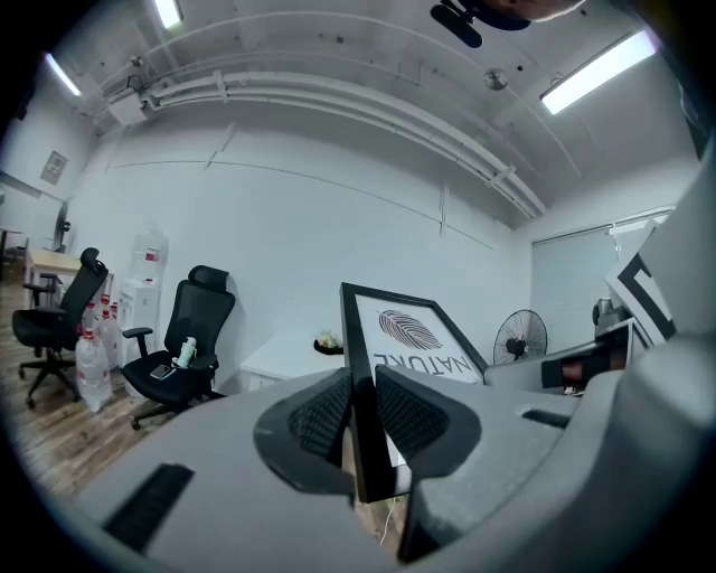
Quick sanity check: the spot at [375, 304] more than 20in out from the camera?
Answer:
nope
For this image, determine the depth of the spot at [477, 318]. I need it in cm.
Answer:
I'd estimate 172.5cm.
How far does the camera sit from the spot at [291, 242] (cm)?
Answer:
That's 132.8cm.
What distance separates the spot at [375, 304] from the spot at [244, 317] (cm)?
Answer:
My estimate is 143.0cm.
